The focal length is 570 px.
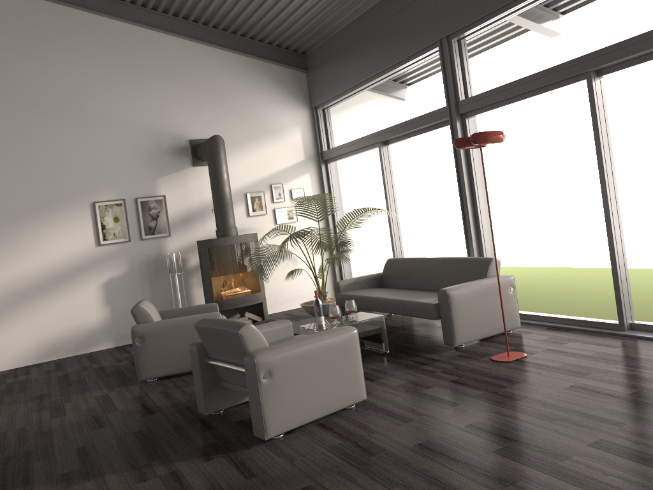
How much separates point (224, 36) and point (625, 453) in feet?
24.6

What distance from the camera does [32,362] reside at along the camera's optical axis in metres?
6.97

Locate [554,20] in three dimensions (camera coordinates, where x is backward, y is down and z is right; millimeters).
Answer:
(-7012, -2518, 2829)

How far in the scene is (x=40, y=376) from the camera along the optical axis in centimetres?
619

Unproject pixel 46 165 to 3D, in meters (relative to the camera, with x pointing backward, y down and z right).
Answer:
(-7.17, -0.73, -3.56)

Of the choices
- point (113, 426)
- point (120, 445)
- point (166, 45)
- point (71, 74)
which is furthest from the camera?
point (166, 45)

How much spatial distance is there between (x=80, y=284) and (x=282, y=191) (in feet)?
10.2

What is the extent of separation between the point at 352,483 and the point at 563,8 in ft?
20.6

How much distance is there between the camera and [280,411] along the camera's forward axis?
3.41 metres

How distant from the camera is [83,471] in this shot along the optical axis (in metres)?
3.34

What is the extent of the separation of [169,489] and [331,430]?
3.25 ft

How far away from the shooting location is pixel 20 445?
156 inches

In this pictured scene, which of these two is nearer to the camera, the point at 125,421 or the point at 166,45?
the point at 125,421

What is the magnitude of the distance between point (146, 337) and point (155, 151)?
3.37 meters

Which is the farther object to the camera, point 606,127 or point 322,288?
point 322,288

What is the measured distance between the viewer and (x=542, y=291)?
7233 mm

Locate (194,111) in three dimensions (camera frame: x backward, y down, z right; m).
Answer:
(-8.12, -1.60, -1.89)

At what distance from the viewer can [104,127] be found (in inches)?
296

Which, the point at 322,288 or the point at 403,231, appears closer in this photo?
the point at 322,288

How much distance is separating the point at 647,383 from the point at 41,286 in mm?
6602

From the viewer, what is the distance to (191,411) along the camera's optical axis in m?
4.21

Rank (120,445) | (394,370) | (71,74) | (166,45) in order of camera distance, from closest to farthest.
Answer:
(120,445) < (394,370) < (71,74) < (166,45)

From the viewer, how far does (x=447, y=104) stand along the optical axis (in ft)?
20.3
